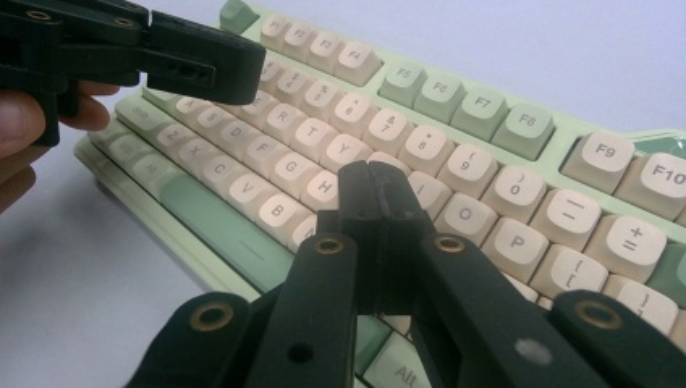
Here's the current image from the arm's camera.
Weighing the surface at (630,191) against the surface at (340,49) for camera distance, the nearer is the surface at (630,191).
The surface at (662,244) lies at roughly 11 cm from the camera.
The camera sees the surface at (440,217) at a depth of 13 cm.
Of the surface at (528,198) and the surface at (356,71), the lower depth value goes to the surface at (528,198).
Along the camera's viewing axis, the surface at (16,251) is 19 cm out.
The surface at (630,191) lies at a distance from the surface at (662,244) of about 2 cm.
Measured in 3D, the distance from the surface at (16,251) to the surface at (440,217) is 22 cm.
